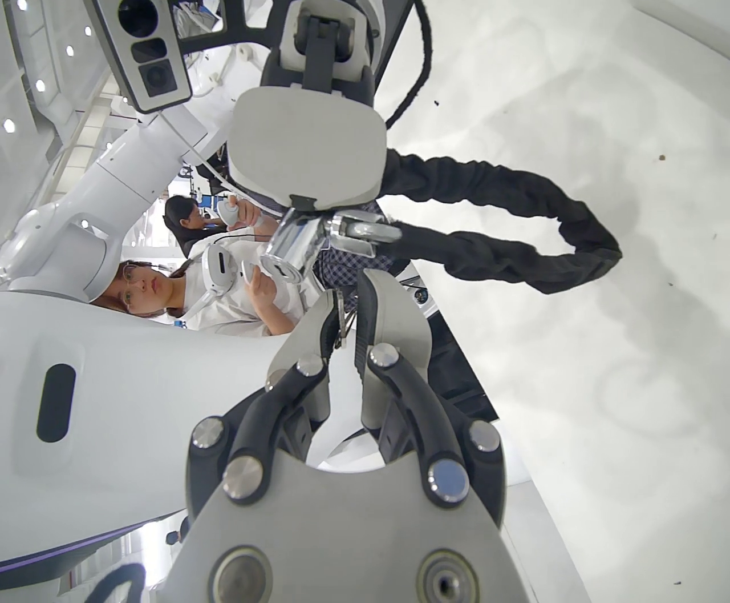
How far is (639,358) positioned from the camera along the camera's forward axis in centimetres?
22.8

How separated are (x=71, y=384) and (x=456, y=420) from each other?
35.9cm

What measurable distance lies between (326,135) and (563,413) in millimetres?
357

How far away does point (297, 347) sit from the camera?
0.314 feet

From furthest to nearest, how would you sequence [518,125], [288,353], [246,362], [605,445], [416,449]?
[246,362], [518,125], [605,445], [288,353], [416,449]

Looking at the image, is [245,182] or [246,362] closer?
[245,182]

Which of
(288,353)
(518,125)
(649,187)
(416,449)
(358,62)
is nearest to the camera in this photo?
(416,449)

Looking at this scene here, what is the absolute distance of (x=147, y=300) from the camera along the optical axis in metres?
0.76

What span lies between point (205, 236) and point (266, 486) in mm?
1692

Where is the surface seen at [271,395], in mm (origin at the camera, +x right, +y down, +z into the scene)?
(-25, 30, 77)

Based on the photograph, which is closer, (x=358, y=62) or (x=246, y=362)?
(x=358, y=62)

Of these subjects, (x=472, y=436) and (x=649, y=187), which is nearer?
(x=472, y=436)

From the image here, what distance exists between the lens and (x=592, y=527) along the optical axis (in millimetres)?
256

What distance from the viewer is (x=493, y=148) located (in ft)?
1.11

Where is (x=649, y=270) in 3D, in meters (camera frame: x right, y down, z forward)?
(0.255, -0.019, 0.219)

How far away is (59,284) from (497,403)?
60.6cm

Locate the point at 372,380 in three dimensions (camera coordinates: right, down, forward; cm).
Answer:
(0.4, 2.8, 8.6)

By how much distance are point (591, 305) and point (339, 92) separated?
0.978 feet

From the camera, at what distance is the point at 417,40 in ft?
1.40

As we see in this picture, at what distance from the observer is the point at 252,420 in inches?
2.75

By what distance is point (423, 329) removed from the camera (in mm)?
97

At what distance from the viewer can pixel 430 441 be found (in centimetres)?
6.5

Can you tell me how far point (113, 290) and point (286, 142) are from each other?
2.851 ft
